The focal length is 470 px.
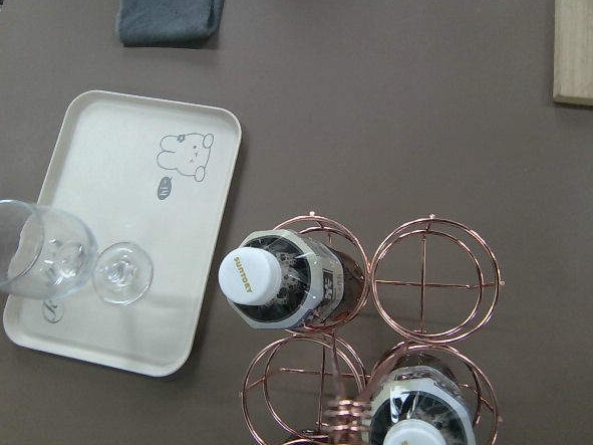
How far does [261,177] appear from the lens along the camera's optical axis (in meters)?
0.542

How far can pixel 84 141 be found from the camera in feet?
1.869

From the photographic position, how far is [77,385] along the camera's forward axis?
0.506 meters

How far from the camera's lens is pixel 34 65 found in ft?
1.973

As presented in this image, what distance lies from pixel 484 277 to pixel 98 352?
0.426 meters

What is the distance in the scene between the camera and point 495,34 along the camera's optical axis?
21.86 inches

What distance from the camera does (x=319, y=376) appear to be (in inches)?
19.20

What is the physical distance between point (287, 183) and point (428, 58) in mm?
224

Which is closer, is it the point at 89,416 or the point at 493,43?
the point at 89,416

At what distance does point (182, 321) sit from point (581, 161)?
473mm

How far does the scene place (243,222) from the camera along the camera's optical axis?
532 millimetres

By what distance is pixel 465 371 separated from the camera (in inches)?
18.72

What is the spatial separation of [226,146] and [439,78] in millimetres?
262

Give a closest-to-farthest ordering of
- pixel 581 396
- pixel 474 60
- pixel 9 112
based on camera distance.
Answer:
1. pixel 581 396
2. pixel 474 60
3. pixel 9 112

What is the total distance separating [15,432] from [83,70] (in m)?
0.431

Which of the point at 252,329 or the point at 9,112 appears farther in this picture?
the point at 9,112

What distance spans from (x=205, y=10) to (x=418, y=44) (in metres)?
0.265

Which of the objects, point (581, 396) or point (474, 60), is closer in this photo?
point (581, 396)

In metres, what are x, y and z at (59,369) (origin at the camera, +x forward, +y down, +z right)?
(0.512, 0.162, -0.261)

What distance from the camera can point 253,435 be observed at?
452 millimetres

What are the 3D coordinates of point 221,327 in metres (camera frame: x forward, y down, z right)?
(0.507, 0.115, -0.082)

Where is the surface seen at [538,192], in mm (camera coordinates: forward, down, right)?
(510, -33, 264)

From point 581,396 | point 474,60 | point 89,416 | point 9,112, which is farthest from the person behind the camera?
point 9,112
